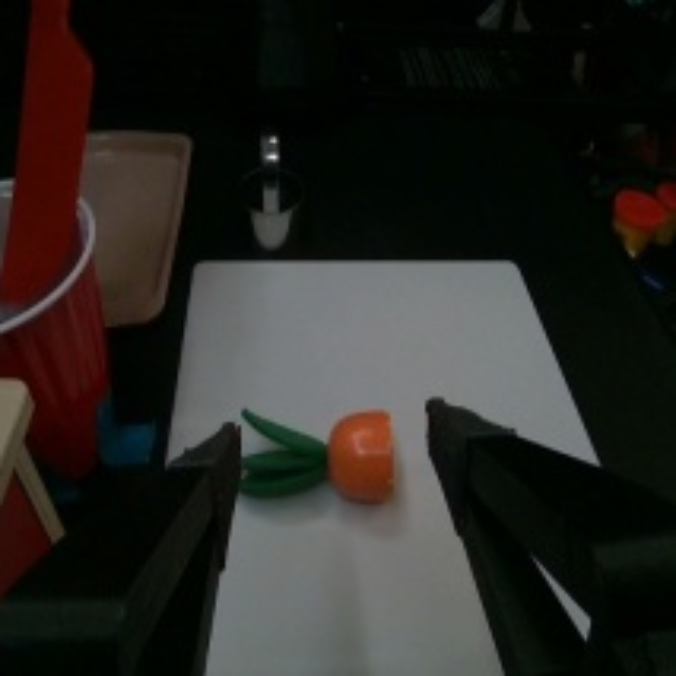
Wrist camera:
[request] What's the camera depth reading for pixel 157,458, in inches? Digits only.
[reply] 11.8
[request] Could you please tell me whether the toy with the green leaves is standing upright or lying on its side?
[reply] Lying on its side
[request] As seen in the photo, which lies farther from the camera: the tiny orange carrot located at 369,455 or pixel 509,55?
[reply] pixel 509,55
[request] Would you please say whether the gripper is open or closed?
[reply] It is open
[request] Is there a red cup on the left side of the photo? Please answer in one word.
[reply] Yes
